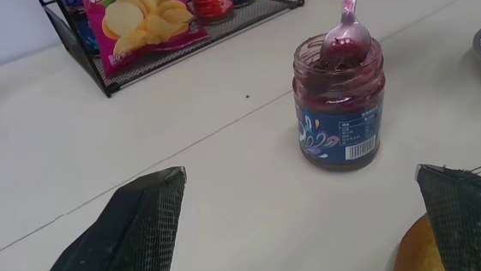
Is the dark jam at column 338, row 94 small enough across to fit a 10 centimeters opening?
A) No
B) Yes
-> B) Yes
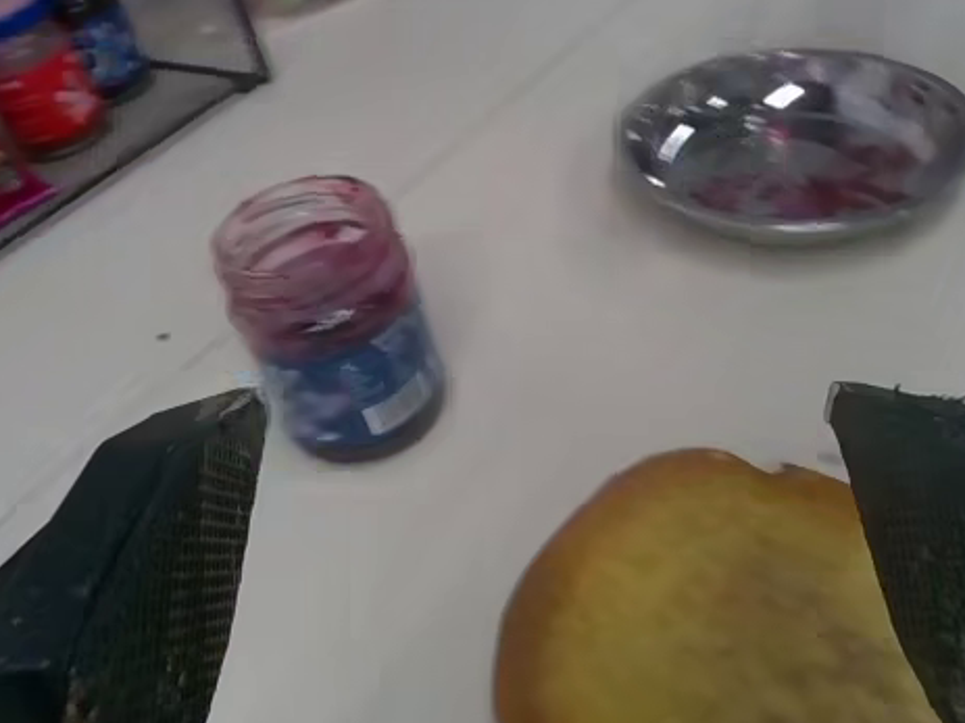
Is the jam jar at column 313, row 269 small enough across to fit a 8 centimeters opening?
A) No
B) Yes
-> B) Yes
